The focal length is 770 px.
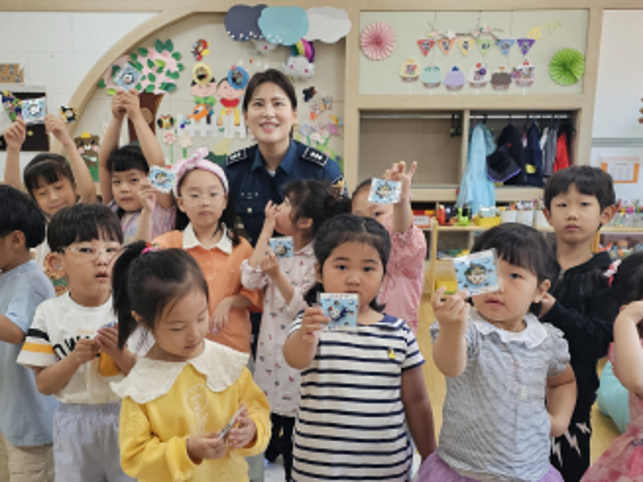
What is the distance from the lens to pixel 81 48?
6.12 metres

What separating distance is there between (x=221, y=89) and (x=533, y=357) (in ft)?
16.0

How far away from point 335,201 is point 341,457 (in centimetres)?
92

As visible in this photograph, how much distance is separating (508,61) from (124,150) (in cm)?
403

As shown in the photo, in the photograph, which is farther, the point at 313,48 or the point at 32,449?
the point at 313,48

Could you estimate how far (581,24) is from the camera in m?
6.09

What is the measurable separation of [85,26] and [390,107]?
2434 millimetres

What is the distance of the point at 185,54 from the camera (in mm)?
6279

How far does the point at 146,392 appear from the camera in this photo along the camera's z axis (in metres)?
1.54

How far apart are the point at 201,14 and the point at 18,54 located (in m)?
1.45

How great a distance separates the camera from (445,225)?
6.09 m

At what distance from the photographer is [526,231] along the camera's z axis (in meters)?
1.79

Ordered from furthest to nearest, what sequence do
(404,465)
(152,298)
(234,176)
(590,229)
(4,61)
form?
1. (4,61)
2. (234,176)
3. (590,229)
4. (404,465)
5. (152,298)

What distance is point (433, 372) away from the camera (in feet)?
14.8

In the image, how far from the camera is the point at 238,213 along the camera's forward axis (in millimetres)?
2783

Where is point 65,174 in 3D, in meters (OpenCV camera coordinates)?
(-0.92, -0.23, 2.77)

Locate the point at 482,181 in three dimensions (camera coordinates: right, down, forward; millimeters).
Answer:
(1256, -447, 6178)

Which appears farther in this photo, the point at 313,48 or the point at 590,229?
the point at 313,48

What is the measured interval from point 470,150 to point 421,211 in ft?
2.07

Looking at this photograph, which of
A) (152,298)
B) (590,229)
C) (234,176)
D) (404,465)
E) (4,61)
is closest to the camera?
(152,298)

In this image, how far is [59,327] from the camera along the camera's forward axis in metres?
1.86

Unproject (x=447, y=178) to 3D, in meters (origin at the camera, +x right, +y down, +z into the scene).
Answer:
(1.04, -0.51, 6.53)

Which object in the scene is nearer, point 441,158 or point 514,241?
point 514,241
